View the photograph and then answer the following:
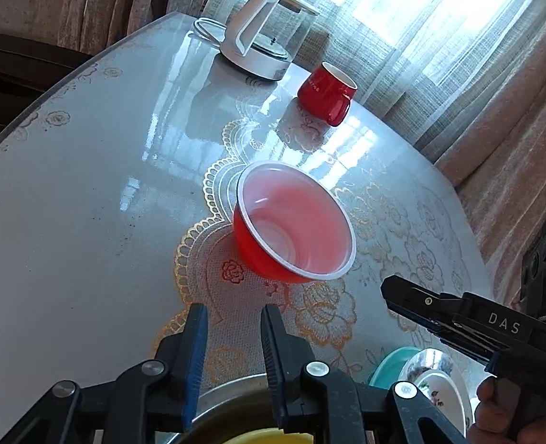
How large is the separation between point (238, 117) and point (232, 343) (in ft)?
0.925

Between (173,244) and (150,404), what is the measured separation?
16.4 cm

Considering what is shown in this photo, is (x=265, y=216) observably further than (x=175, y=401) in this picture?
Yes

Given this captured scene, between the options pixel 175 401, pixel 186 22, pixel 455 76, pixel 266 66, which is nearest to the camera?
pixel 175 401

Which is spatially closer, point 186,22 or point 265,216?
point 265,216

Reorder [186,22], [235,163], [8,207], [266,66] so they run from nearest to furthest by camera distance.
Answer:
1. [8,207]
2. [235,163]
3. [266,66]
4. [186,22]

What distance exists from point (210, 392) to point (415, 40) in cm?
107.8

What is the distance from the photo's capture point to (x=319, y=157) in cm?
41.5

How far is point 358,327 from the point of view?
271mm

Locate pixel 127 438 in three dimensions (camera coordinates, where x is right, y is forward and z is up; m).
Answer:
(-0.029, 0.043, -0.045)

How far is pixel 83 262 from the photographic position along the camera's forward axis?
0.547ft

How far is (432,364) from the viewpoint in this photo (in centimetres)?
24.8

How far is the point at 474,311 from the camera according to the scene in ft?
0.410

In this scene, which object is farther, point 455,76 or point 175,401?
point 455,76

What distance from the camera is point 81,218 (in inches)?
7.17

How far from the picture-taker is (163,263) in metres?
0.201

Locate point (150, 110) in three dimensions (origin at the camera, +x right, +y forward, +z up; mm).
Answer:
(-133, 287, 126)

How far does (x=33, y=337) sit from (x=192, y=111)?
29.1 cm

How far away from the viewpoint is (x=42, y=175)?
0.179 meters

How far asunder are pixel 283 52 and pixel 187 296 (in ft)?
1.515

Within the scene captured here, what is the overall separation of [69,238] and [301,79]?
0.576 meters

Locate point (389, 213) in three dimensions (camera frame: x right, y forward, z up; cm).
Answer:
(18.6, 44.1, 1.4)

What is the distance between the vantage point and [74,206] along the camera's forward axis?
183 mm
